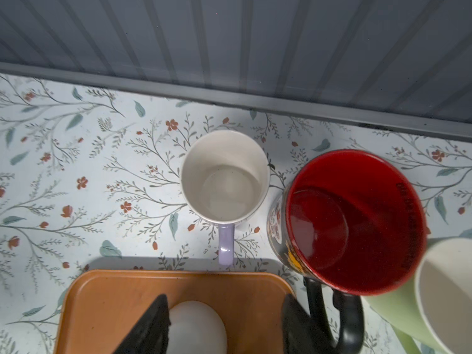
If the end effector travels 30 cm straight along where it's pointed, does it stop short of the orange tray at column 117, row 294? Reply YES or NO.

NO

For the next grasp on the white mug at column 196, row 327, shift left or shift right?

left

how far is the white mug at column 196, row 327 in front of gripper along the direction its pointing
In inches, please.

1.9 in

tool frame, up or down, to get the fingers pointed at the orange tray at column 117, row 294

down

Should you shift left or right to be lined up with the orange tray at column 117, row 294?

left

